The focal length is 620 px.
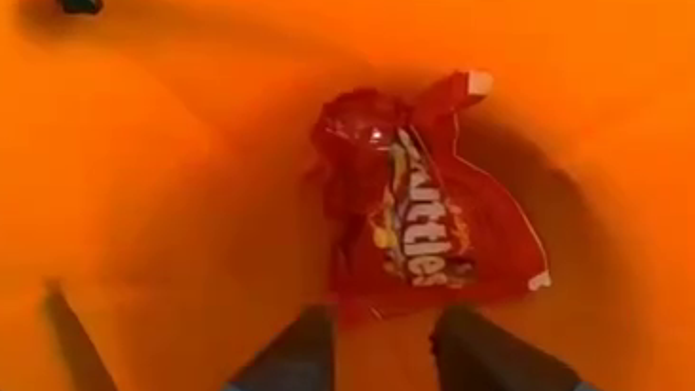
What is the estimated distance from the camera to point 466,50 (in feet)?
0.510

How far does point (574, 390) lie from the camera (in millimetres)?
71

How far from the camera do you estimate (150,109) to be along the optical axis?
132 mm

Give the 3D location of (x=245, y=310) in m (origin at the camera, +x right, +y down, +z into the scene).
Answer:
(-0.031, 0.035, 0.184)

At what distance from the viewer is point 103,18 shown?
10.4cm

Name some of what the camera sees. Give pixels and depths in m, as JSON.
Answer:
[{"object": "red wrapped candy packet", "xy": [422, 223], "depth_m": 0.173}]

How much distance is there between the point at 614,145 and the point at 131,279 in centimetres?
13.0

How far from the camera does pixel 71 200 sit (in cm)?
12.6

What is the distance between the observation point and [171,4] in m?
0.110

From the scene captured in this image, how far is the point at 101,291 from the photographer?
0.151m

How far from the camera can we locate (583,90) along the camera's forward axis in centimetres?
15.1

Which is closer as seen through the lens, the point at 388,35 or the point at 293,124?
the point at 388,35

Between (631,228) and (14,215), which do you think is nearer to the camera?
(14,215)

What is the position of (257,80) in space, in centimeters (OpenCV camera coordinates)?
(-2.2, -2.8, 15.0)

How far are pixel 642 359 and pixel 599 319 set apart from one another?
17 mm

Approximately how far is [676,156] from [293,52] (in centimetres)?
9.0

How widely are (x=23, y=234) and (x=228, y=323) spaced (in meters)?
0.077

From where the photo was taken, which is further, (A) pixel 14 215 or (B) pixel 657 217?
(B) pixel 657 217
